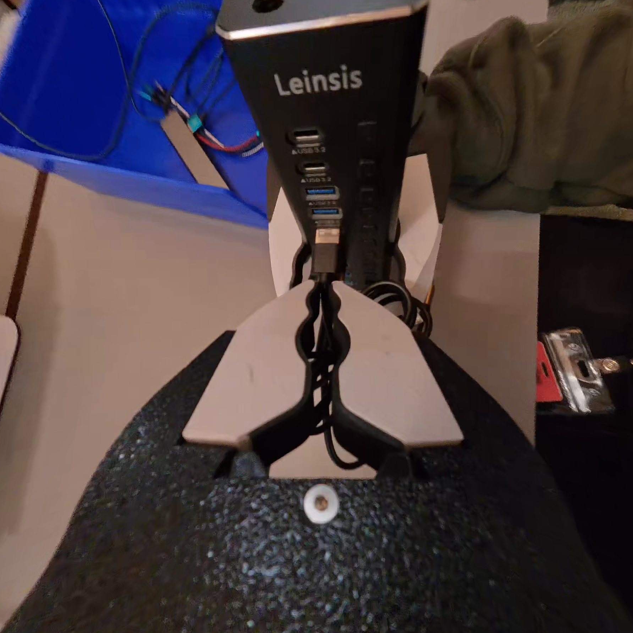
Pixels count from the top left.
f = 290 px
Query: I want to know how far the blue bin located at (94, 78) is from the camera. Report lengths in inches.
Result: about 13.0 in
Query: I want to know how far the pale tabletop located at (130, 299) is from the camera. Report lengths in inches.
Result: about 13.1 in
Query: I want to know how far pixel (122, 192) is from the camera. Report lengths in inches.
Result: about 12.1 in
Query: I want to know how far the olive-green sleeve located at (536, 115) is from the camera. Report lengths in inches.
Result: about 7.3 in
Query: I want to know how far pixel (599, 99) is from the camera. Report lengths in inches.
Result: about 7.0 in
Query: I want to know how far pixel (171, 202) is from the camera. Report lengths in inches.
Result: about 11.5 in
